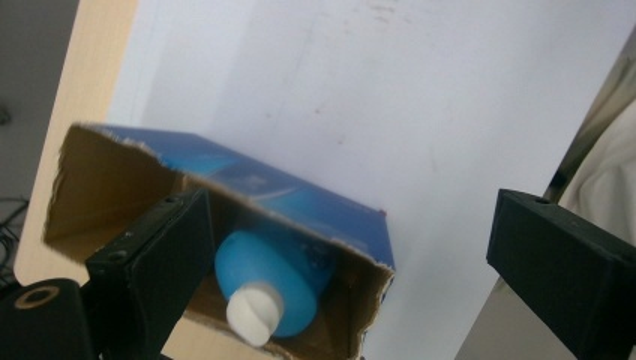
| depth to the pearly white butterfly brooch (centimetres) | no pearly white butterfly brooch visible |
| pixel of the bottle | <290, 266> |
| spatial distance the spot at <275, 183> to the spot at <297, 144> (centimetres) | 8.5 |
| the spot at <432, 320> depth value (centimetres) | 37.4 |
